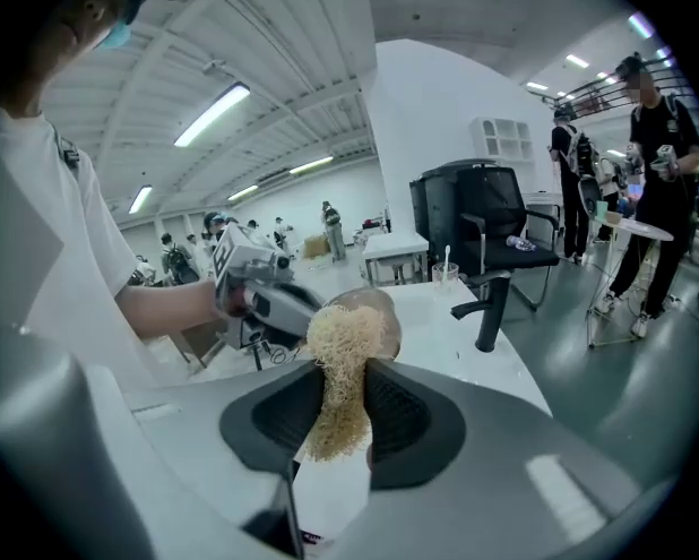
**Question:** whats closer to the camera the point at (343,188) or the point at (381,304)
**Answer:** The point at (381,304).

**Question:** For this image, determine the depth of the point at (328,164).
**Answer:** 4.33 meters.

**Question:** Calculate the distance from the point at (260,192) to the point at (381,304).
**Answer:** 5.98 meters.

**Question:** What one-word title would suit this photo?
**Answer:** Gripping

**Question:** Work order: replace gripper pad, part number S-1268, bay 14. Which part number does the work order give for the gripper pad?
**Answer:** The part number given is S-1268.

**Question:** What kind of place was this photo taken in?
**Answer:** It was taken in a large indoor room with white walls and strip lights on the ceiling.

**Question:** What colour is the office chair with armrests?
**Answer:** Black

